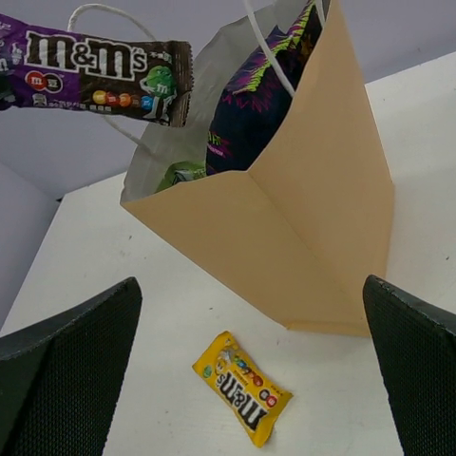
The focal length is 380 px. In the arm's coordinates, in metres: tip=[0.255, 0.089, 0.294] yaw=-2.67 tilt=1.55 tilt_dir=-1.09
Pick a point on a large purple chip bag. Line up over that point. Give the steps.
Large purple chip bag: at (54, 68)
Spot straight below the gripper: (402, 419)
Error right in the image ≈ -0.099 m
Error up in the image ≈ 0.139 m
Image right, in the arm's axes = (cos(yaw), sin(yaw)) = (cos(-2.67), sin(-2.67)) = (-0.891, -0.454)
Image up, in the arm's axes = (-sin(yaw), cos(yaw)) = (0.454, -0.891)
Move = error right × image right + error up × image up = -0.099 × (-0.891, -0.454) + 0.139 × (0.454, -0.891) = (0.151, -0.079) m
Goal = tip + move = (0.255, 0.089) + (0.151, -0.079) = (0.406, 0.010) m
Distance to move = √(0.151² + (-0.079)²) = 0.170 m
Lined up before moving (within 0.02 m)? 0.170 ≥ 0.02, so no
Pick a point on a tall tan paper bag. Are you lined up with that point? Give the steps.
Tall tan paper bag: at (291, 230)
Spot straight below the gripper: (402, 419)
Error right in the image ≈ -0.011 m
Error up in the image ≈ 0.081 m
Image right, in the arm's axes = (cos(yaw), sin(yaw)) = (cos(-2.67), sin(-2.67)) = (-0.891, -0.454)
Image up, in the arm's axes = (-sin(yaw), cos(yaw)) = (0.454, -0.891)
Move = error right × image right + error up × image up = -0.011 × (-0.891, -0.454) + 0.081 × (0.454, -0.891) = (0.047, -0.067) m
Goal = tip + move = (0.255, 0.089) + (0.047, -0.067) = (0.302, 0.022) m
Distance to move = √(0.047² + (-0.067)²) = 0.082 m
Lined up (within 0.02 m)? 0.082 ≥ 0.02, so no
